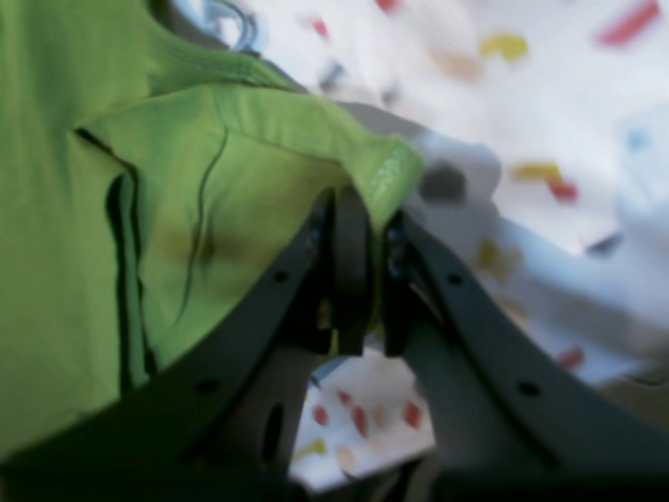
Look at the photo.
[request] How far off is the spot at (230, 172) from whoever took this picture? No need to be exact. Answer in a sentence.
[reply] Along the camera's viewing axis, the spot at (230, 172) is 0.13 meters out.
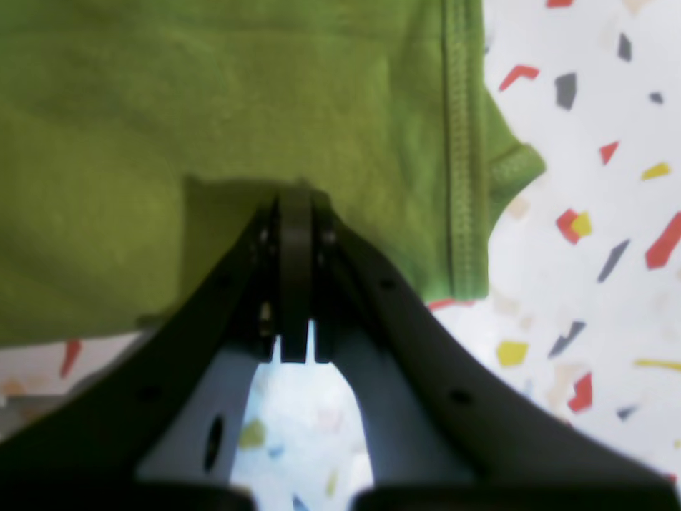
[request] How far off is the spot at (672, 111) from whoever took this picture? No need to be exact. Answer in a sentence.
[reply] Along the camera's viewing axis, the spot at (672, 111) is 0.13 meters out.
